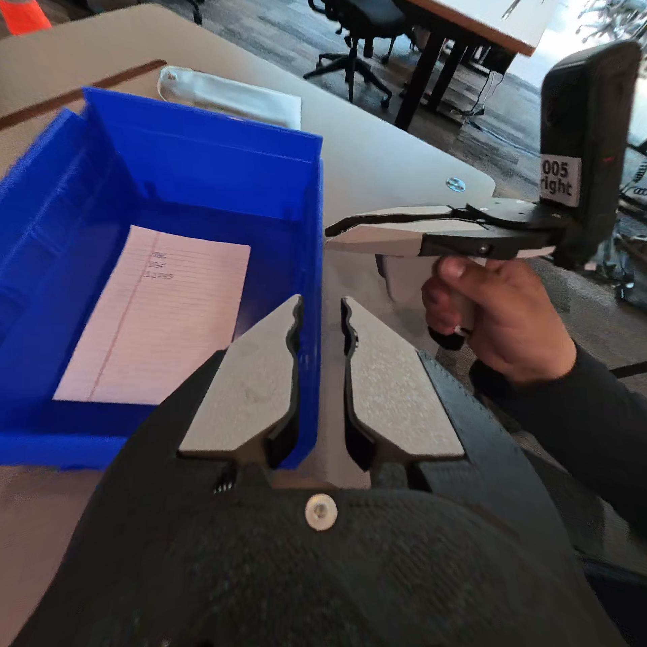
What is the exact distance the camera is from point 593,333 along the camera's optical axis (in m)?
1.433

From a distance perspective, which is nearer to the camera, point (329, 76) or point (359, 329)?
point (359, 329)

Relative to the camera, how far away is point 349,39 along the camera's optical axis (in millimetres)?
1680

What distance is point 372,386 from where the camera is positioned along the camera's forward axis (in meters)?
0.081

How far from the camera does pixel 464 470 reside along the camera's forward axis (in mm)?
60

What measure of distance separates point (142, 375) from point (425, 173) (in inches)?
19.36

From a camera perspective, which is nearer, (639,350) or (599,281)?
(639,350)

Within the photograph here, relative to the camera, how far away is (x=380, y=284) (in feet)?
1.086

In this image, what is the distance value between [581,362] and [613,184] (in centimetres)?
13.9

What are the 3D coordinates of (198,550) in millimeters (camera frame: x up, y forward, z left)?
(-38, 45, 21)

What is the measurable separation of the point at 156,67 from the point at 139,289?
1.414ft

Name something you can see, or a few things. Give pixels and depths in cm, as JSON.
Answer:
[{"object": "pale pink lined notepad", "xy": [157, 315], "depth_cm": 26.3}, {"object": "silver pouch", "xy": [224, 94], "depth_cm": 42.6}, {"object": "blue plastic bin", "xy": [210, 164], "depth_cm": 28.6}, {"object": "grey table", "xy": [367, 147], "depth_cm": 45.7}]

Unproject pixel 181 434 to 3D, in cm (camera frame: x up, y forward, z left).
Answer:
(-2.8, 6.7, 3.5)

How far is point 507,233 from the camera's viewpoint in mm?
166

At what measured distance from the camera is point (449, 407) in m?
0.075

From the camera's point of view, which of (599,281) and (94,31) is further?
(599,281)

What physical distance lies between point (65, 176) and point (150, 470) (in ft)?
0.904

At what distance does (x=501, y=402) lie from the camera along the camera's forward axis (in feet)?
0.870
